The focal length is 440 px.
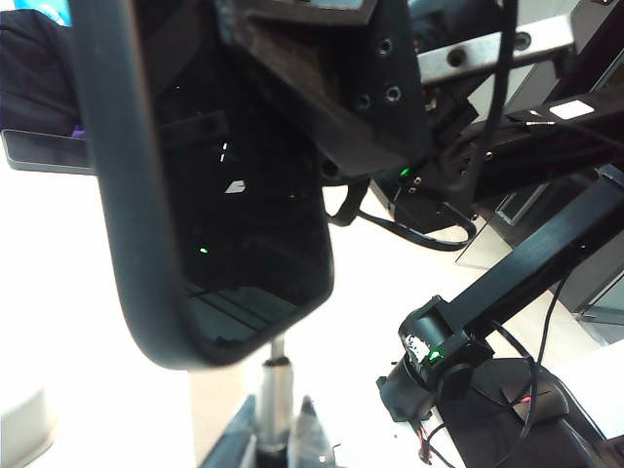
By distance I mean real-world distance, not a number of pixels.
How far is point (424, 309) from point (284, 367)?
0.390 meters

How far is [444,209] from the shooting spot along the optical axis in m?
0.296

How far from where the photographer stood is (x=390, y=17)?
13.1 centimetres

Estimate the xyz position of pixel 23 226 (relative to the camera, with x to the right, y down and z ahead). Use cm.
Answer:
(-33.0, -0.9, 49.6)

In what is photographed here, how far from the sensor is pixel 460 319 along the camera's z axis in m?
0.438

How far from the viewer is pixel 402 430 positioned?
517 mm

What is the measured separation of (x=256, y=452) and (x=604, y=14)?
2403 mm

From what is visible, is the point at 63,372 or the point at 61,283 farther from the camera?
the point at 61,283

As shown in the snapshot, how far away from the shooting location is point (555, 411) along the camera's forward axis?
62.0cm

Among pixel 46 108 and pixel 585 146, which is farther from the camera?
pixel 46 108

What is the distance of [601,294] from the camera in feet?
8.719

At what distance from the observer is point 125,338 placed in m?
0.442

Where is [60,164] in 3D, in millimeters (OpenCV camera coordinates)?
(-352, -96, 604)

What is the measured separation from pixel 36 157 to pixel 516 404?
0.731 metres

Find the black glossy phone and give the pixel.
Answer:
[224, 195]

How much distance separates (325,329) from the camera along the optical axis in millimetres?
600

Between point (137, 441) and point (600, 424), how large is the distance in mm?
663
